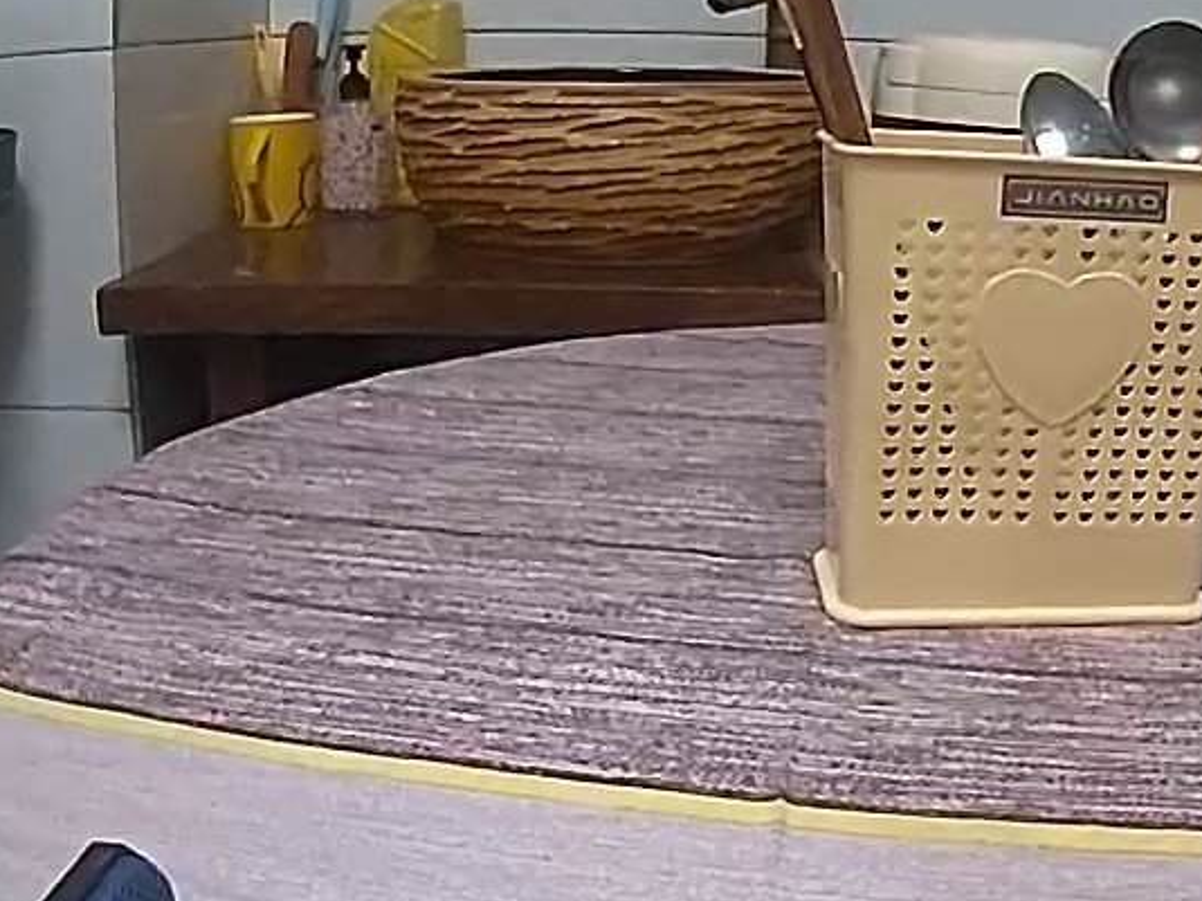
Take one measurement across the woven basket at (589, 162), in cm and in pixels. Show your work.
Real size ~ 13.9 cm
Opposite edges: (606, 70), (606, 255)
Size in the image = 255 - 70 = 185 px
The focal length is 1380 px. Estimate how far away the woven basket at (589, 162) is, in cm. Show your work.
Depth = focal length * real size / size in the image = 1380 * 13.9 / 185 = 103.7 cm
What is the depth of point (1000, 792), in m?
0.353
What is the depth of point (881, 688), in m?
0.409
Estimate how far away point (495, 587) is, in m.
0.469
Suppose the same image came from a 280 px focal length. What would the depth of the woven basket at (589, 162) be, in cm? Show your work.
Depth = focal length * real size / size in the image = 280 * 13.9 / 185 = 21.0 cm
